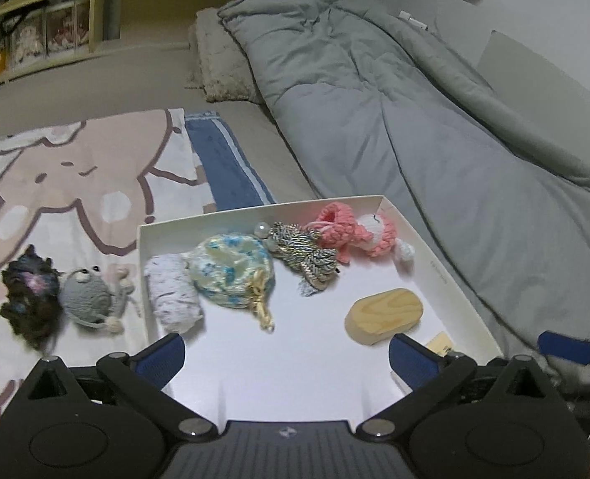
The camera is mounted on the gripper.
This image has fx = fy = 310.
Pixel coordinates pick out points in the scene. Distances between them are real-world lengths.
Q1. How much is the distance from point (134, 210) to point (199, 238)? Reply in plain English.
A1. roughly 11.1 cm

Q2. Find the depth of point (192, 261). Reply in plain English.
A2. 30.2 cm, roughly.

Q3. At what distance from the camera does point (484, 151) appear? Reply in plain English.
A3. Close to 40.5 cm.

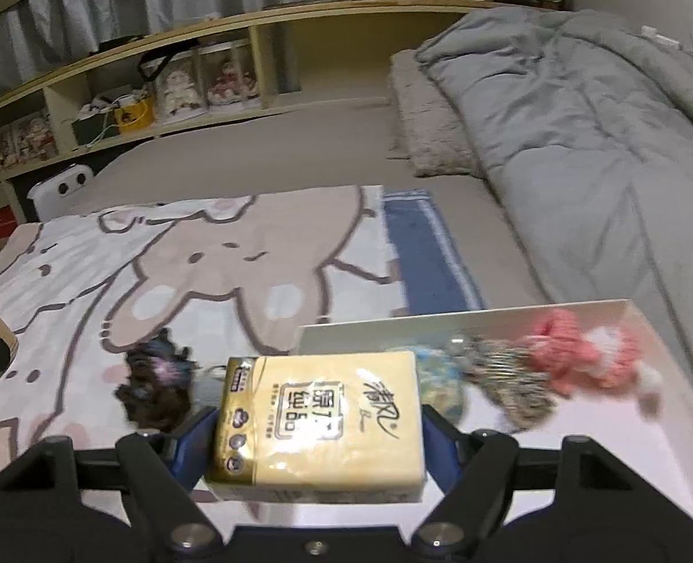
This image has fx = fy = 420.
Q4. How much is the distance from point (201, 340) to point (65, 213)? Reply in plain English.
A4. roughly 61.9 cm

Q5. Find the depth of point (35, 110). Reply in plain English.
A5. 116.3 cm, roughly.

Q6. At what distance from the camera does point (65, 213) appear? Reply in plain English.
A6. Close to 77.1 cm.

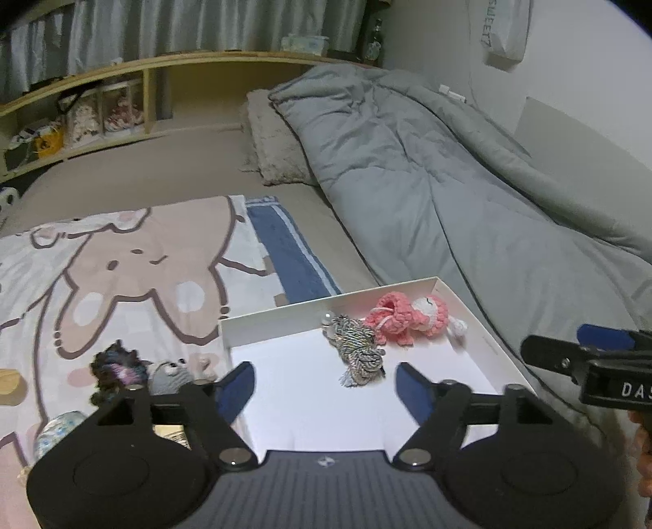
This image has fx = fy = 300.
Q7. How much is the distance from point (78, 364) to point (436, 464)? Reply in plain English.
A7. roughly 40.8 cm

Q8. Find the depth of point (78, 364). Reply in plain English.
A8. 28.1 cm, roughly.

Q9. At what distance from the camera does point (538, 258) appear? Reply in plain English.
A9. Close to 36.0 cm.

